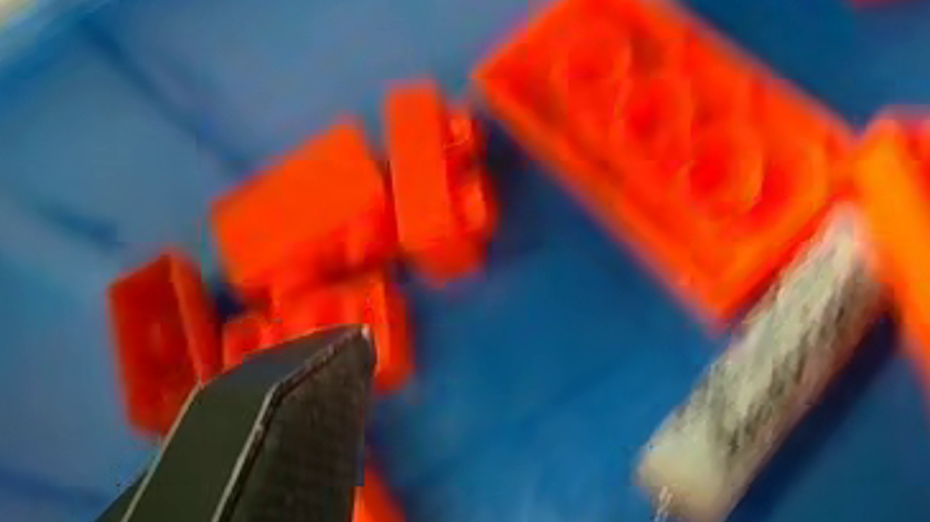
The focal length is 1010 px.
Should the camera pan left to bring the silver-grey cylindrical battery near (819, 309) to the centre of the shot?
A. yes B. no
Answer: B.
Panning which way, left or right, would be sensible if you want the silver-grey cylindrical battery near (819, 309) centred in the shot?
A. left B. right
Answer: B.
